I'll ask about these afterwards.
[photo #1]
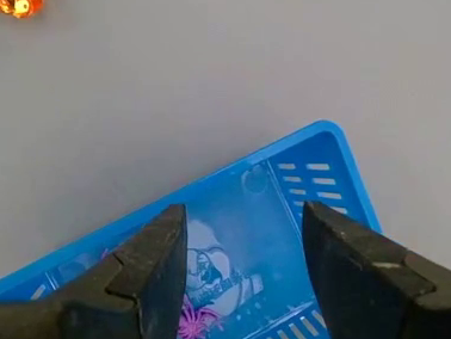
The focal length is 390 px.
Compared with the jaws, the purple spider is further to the left in the image.
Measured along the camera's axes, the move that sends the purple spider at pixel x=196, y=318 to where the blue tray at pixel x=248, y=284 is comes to 2.7 centimeters right, 1.6 centimeters up and 0.5 centimeters forward.
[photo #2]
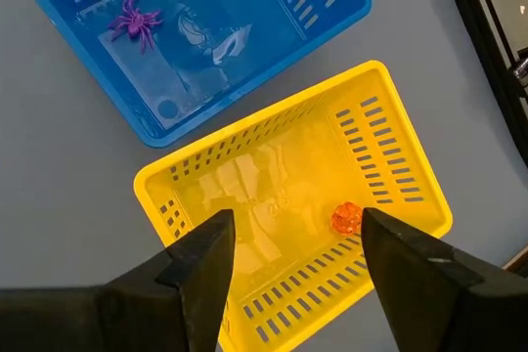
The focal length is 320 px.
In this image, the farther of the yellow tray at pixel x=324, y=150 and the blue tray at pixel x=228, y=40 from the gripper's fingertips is the blue tray.
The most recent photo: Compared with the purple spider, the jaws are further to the right in the image.
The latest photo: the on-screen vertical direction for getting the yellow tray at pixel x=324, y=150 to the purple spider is up
